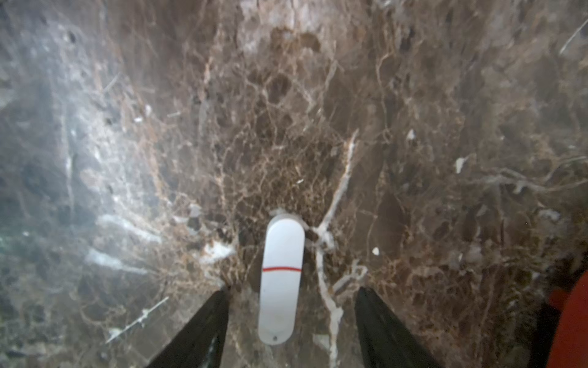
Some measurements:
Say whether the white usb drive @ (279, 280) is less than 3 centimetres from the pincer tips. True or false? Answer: True.
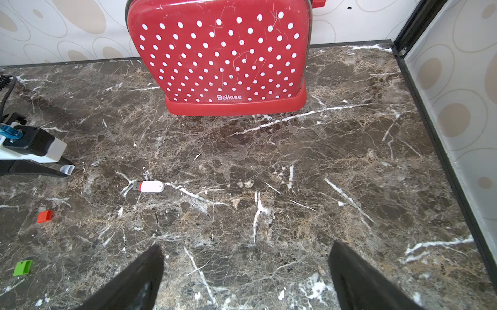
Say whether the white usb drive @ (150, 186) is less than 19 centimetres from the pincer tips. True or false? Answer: False.
